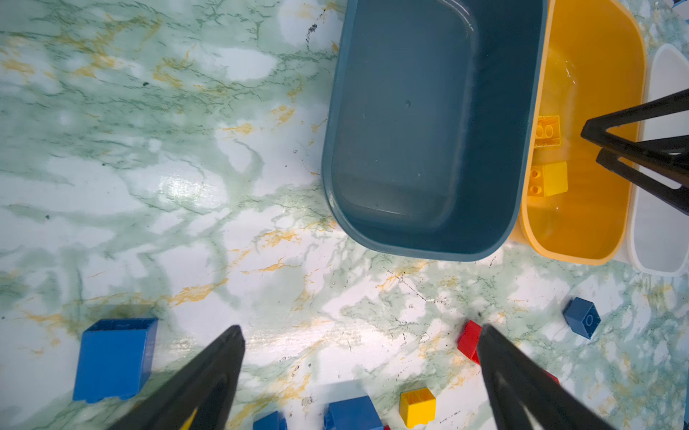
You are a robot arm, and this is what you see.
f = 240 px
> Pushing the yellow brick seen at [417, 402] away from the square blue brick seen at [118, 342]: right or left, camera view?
right
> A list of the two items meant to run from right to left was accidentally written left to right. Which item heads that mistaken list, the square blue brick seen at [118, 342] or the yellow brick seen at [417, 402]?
the square blue brick
